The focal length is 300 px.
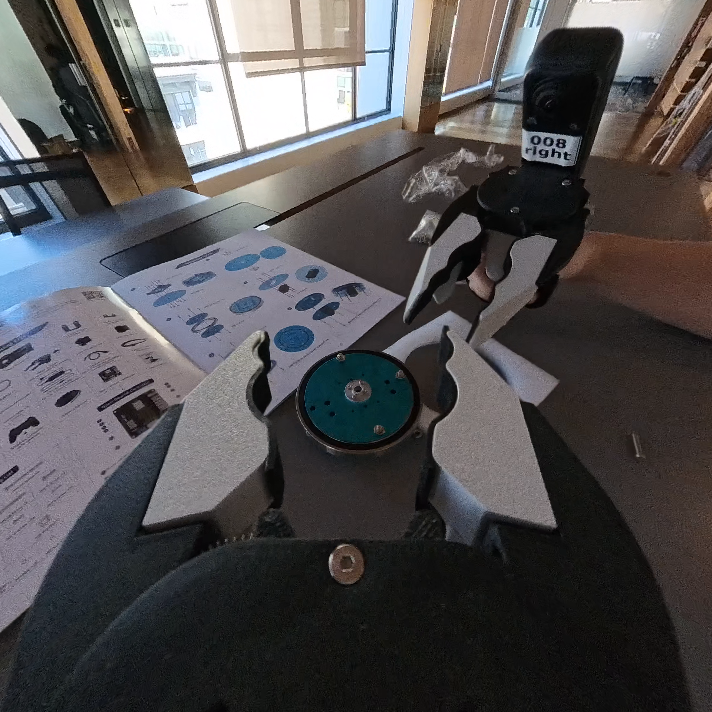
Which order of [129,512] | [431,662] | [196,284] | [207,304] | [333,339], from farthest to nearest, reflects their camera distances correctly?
[196,284], [207,304], [333,339], [129,512], [431,662]

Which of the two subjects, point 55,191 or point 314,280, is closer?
point 314,280

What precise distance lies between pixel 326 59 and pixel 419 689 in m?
5.733

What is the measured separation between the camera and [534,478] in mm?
68

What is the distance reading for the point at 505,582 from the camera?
0.048m

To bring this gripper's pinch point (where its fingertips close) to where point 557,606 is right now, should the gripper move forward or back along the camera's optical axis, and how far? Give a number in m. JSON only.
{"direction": "back", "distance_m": 0.107}

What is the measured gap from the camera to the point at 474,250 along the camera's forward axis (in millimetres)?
234

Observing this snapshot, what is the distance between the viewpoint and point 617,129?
4.685 metres

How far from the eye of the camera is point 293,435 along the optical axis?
0.748ft

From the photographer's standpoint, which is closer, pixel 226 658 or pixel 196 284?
pixel 226 658

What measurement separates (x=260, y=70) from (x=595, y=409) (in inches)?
188.77

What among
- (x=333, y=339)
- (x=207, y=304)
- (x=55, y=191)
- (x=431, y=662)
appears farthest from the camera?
(x=55, y=191)

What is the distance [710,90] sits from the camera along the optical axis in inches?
116.15

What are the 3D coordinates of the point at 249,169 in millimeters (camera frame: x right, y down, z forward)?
(-1246, -2189, 3502)

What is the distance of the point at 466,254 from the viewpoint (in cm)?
23.6

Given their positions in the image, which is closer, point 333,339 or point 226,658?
point 226,658

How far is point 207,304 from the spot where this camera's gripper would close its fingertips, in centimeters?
25.0

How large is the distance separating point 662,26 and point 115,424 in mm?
8312

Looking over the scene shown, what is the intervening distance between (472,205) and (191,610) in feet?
0.914

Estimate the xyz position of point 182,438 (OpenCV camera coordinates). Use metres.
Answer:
(-0.045, 0.022, 0.078)

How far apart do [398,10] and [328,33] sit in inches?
75.56

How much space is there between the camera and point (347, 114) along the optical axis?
484.8cm

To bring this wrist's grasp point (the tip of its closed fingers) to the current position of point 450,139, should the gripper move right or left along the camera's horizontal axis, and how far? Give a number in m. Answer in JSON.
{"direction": "right", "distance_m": 0.271}

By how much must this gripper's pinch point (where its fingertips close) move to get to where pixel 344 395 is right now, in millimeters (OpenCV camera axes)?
(-8, 44, 69)

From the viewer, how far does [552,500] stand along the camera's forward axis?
63 millimetres

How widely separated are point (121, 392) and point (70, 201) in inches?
80.58

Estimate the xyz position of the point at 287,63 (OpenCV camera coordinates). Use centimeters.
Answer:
(-84.1, -357.0, 365.2)
